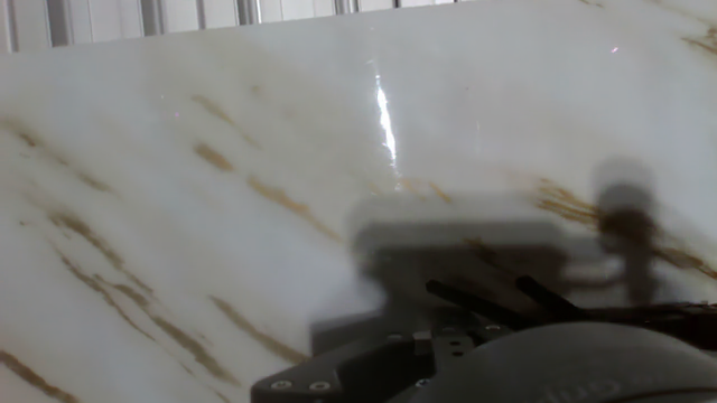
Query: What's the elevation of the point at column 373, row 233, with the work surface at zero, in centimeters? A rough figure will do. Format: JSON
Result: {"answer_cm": 0}
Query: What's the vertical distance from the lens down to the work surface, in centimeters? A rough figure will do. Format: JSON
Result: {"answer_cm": 24}
